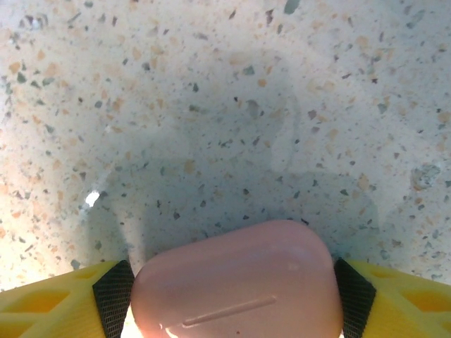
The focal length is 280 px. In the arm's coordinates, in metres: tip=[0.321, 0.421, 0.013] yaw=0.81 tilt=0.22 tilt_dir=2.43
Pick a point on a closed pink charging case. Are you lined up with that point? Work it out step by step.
Closed pink charging case: pixel (236, 282)
Going straight down, the gripper lands at: (230, 274)
Offset right in the picture ~ 0.001 m
Offset up in the picture ~ 0.011 m (measured in the arm's xy plane; from this camera angle, the point appears below the landing spot)
Picture right, in the arm's axes = (cos(yaw), sin(yaw)) = (cos(0.81), sin(0.81)) = (0.689, 0.724)
Picture up, in the arm's axes = (-sin(yaw), cos(yaw)) = (-0.724, 0.689)
Move = offset right * picture right + offset up * picture up = 0.001 * (0.689, 0.724) + 0.011 * (-0.724, 0.689) = (-0.007, 0.008) m
New position = tip + move = (0.321, 0.421) + (-0.007, 0.008) = (0.314, 0.429) m
Distance to move = sqrt((-0.007)**2 + 0.008**2) = 0.011 m
Lined up (within 0.02 m)? 0.011 < 0.02, so yes
